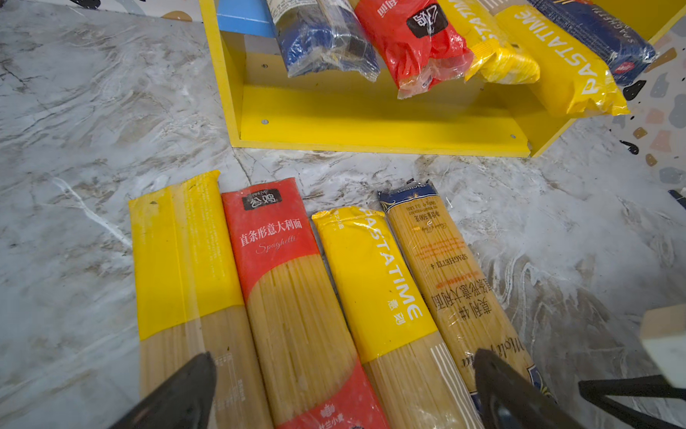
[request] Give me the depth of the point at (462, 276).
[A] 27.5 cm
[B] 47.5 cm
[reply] [A]
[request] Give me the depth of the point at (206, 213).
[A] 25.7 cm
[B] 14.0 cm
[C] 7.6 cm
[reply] [A]
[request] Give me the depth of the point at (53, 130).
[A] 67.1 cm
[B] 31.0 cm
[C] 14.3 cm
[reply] [B]
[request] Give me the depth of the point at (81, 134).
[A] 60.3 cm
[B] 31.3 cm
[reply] [B]
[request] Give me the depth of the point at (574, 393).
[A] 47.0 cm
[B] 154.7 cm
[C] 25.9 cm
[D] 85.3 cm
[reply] [C]
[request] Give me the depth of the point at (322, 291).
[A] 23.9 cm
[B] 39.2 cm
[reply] [A]
